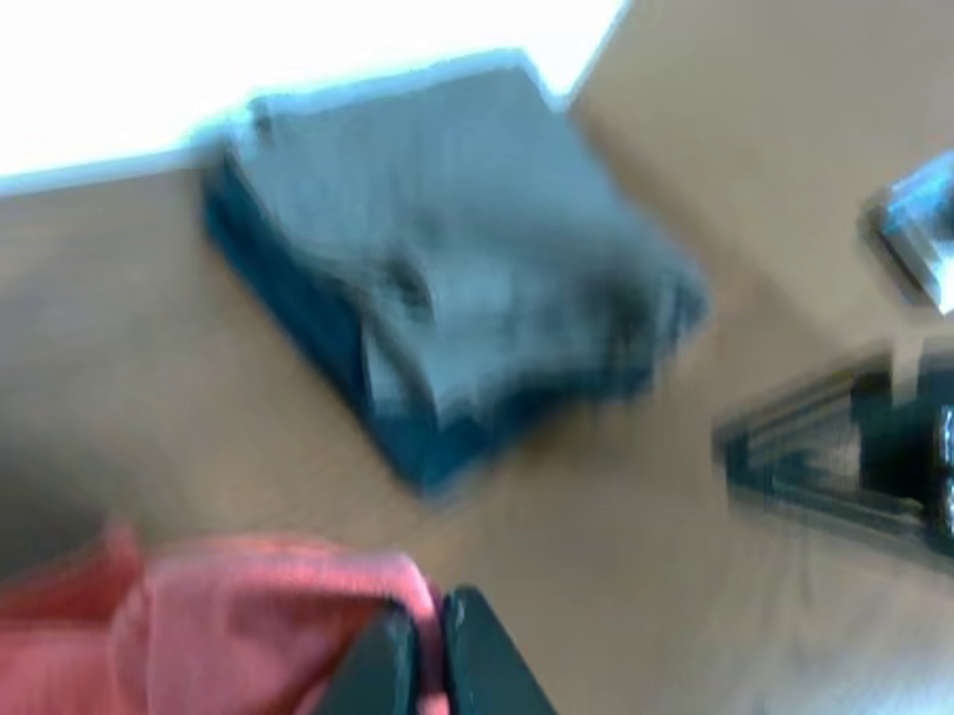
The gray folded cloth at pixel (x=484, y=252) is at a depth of 17.5 in.
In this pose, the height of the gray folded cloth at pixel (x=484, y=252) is 4.7 in.
